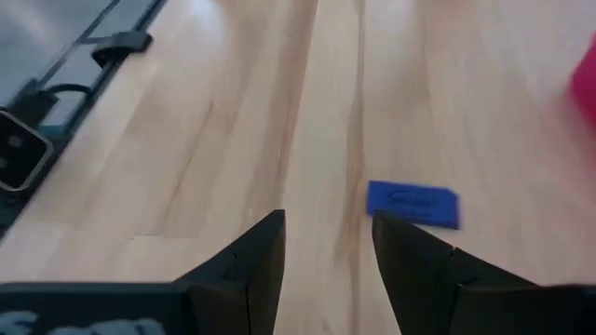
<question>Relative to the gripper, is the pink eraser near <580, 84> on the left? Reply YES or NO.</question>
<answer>NO</answer>
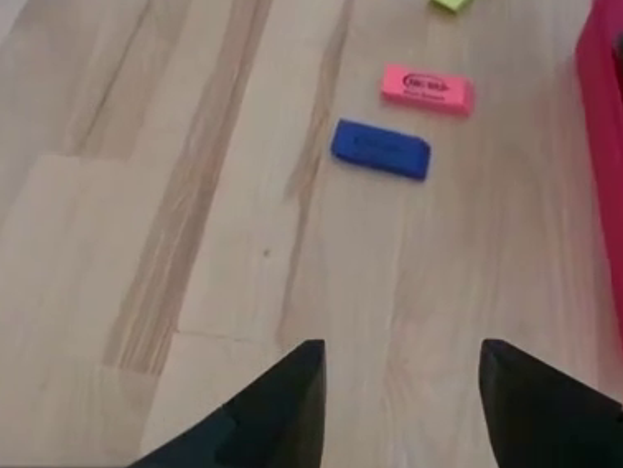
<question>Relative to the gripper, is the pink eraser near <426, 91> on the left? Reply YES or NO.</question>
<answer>NO</answer>
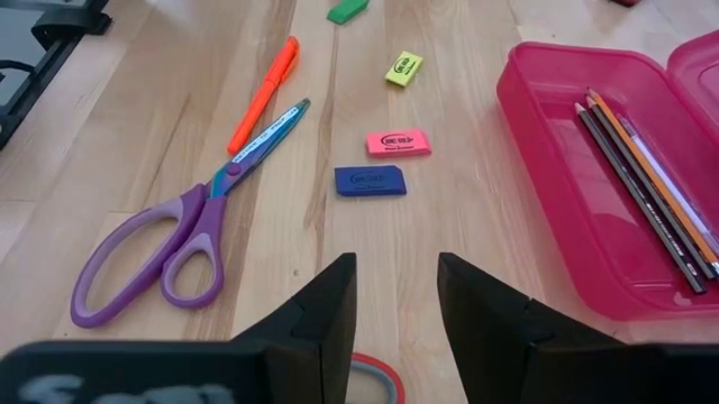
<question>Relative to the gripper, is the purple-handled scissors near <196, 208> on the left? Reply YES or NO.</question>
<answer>YES</answer>
